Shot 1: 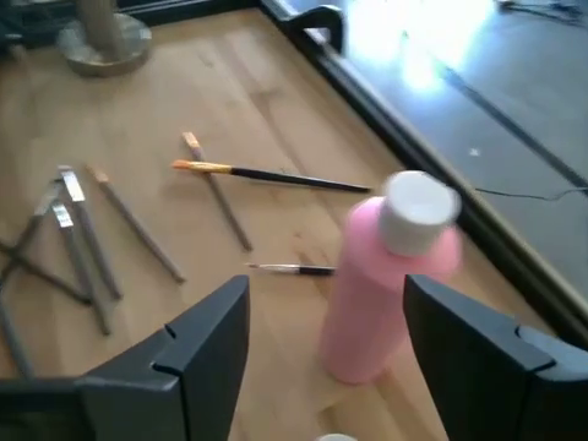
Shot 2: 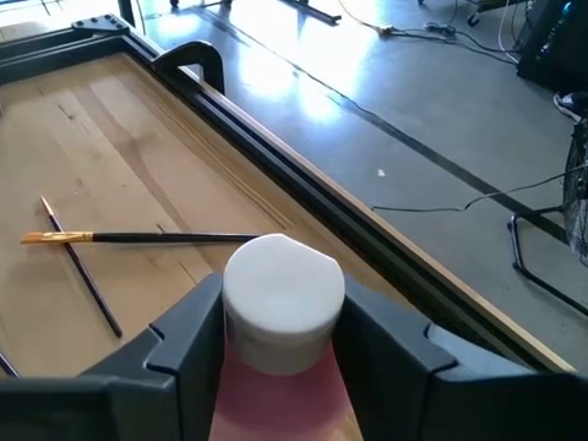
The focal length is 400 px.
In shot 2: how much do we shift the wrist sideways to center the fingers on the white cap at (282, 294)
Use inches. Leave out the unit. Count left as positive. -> +0.1
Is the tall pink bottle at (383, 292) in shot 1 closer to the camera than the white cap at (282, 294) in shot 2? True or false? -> false
